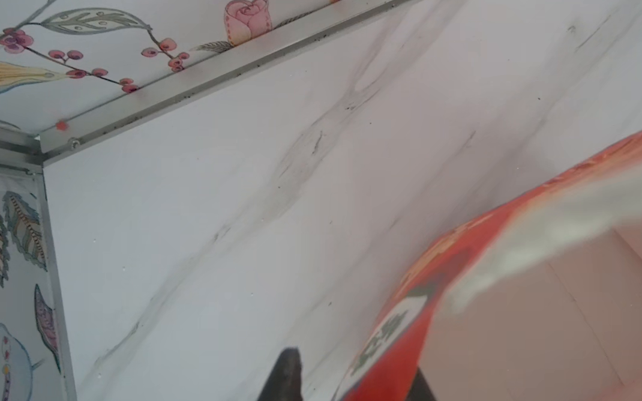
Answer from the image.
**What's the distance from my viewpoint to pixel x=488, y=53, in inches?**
13.0

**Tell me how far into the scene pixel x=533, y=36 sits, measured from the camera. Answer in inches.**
12.7

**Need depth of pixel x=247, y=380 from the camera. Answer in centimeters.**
35.6

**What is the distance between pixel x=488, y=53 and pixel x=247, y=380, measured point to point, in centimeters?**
32.6

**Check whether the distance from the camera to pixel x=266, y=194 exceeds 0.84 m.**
no

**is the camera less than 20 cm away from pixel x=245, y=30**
no

